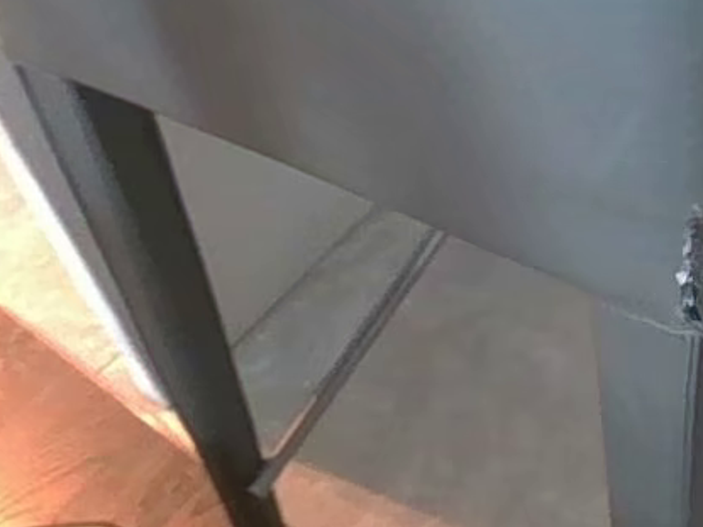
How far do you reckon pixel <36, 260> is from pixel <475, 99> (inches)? ~38.2 inches
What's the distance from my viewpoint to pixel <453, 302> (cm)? ~106.2 centimetres
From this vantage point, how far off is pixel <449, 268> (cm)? ~109.4 centimetres
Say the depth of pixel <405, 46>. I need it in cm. ~33.8 centimetres
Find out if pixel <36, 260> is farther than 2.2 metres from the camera no
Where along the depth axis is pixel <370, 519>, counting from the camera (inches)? ~36.6 inches
